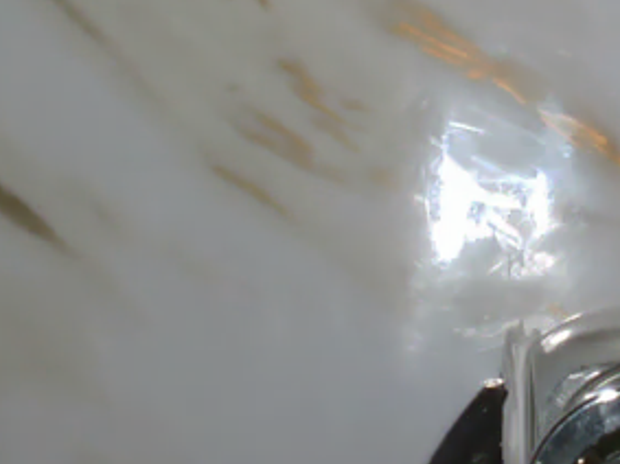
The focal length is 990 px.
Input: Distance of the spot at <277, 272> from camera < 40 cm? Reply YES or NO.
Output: YES
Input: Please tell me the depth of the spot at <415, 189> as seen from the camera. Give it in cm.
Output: 31.4 cm
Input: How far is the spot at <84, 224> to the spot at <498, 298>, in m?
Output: 0.134 m
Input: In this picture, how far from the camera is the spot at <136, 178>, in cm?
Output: 33.2 cm
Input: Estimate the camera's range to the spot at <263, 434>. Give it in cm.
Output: 31.4 cm
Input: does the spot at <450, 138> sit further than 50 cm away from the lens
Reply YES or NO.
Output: NO
